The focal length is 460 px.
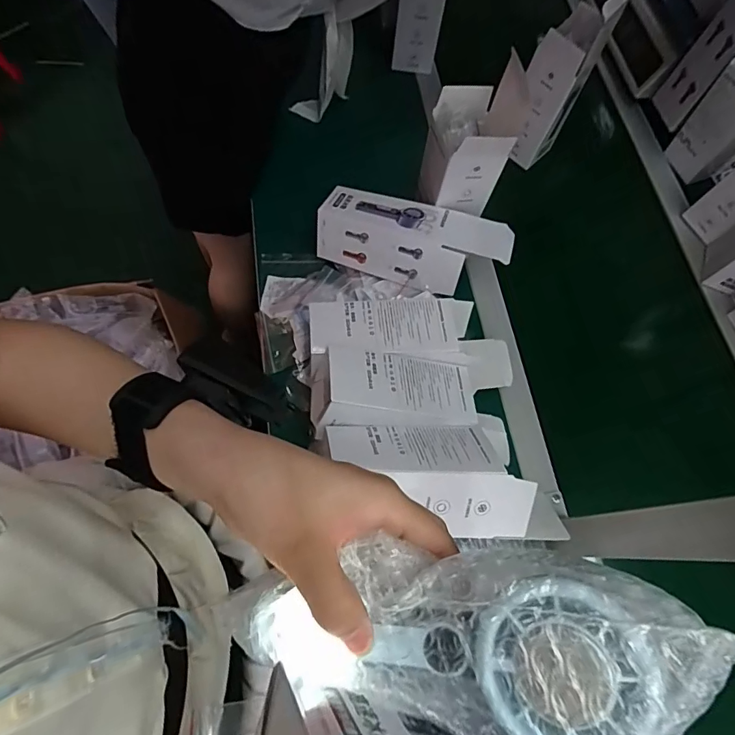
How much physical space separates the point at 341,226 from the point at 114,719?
511 millimetres

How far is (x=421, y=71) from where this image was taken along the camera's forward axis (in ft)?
2.619

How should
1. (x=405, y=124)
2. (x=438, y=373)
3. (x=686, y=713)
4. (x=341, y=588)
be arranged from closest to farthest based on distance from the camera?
(x=686, y=713) → (x=341, y=588) → (x=438, y=373) → (x=405, y=124)

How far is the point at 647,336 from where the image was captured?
0.811m

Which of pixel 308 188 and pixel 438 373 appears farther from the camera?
pixel 308 188

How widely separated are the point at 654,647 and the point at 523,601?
0.039 m

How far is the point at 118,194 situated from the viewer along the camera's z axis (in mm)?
1856

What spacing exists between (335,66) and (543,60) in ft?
0.932

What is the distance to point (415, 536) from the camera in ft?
0.661

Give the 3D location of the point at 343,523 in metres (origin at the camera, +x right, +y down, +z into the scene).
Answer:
(-0.010, 0.065, 0.192)

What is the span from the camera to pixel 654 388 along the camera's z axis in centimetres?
79.0

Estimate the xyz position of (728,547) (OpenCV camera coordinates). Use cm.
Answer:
(22.3, 11.1, 28.4)

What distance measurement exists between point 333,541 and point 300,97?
0.744 m

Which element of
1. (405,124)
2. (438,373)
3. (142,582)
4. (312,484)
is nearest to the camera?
(312,484)

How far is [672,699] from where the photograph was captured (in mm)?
138

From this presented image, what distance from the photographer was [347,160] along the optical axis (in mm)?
866

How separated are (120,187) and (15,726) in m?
2.049

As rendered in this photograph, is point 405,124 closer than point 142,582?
No

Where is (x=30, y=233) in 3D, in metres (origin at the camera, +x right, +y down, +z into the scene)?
(-1.354, -0.538, 1.850)

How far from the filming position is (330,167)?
85.1 cm

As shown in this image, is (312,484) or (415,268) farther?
(415,268)

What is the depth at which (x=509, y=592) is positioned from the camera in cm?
16.5
